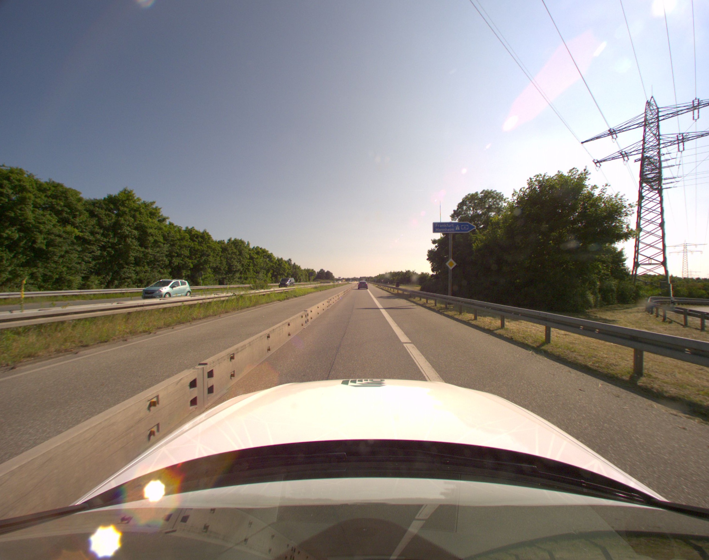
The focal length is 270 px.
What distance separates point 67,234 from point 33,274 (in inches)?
153

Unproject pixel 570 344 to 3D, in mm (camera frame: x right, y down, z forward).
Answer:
(5123, 1593, 6436)

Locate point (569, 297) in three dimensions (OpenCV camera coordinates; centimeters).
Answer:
(1420, 126, 1790)

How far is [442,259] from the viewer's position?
113 feet

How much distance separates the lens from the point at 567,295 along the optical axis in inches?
709

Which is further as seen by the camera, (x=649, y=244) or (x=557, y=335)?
(x=649, y=244)

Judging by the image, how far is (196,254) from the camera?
39036 millimetres

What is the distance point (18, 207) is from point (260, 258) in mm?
42372

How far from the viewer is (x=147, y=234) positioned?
28.5 metres

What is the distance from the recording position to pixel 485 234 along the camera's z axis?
24937 mm

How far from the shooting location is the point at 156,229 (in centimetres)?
3062

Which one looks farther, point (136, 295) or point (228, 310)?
point (136, 295)

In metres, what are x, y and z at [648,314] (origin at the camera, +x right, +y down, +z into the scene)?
(19.42, 2.36, 17.80)

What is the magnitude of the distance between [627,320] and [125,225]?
131 ft

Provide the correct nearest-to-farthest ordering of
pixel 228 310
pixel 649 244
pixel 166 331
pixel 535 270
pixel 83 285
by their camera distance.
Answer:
pixel 166 331 → pixel 228 310 → pixel 535 270 → pixel 83 285 → pixel 649 244

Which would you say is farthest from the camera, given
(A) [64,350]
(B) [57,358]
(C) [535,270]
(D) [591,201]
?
(C) [535,270]

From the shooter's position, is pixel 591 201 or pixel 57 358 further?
pixel 591 201

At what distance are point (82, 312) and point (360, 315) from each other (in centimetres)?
892

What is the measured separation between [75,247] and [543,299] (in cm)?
3821

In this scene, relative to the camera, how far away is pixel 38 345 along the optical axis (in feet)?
18.1

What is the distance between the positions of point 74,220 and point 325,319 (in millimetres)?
30548

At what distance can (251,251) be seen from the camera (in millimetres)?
60015

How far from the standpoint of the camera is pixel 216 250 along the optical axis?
42.7m
